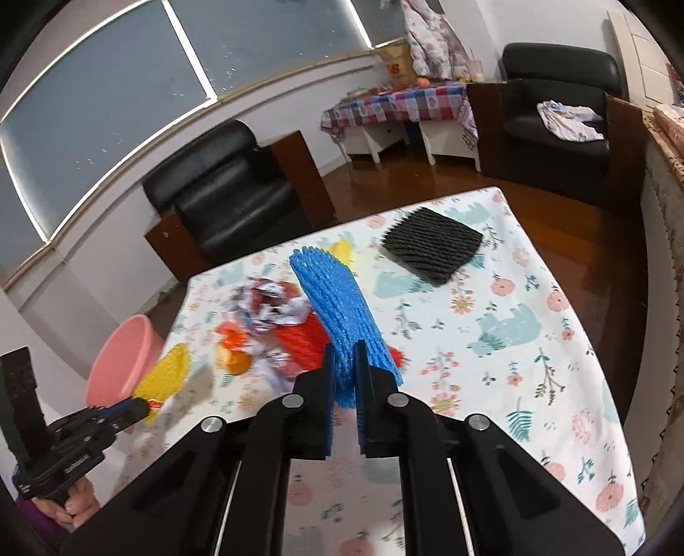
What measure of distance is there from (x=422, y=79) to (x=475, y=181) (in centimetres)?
73.2

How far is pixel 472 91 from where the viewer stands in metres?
0.92

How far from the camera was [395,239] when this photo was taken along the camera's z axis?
0.28 m

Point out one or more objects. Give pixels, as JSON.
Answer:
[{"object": "blue foam net", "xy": [338, 312]}]

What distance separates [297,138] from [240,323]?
119.2 cm

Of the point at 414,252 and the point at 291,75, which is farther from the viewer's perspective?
the point at 291,75

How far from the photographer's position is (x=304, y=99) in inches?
68.64

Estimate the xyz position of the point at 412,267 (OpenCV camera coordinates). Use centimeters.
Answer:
(7.3, -1.5, 27.2)

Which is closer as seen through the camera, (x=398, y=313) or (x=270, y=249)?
(x=398, y=313)

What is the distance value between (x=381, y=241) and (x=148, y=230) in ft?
3.65

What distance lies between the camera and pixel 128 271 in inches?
57.24

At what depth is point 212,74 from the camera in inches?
49.06

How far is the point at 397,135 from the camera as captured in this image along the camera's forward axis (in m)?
1.97

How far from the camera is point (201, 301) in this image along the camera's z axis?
38.5 centimetres

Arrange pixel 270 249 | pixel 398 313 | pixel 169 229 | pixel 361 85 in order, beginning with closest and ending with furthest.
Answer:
pixel 398 313 → pixel 270 249 → pixel 169 229 → pixel 361 85

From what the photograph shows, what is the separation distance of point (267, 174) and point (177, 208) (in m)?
0.58

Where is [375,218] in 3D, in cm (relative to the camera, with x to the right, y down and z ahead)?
(4.3, -8.6, 34.6)

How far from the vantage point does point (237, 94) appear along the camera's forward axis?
140.1cm
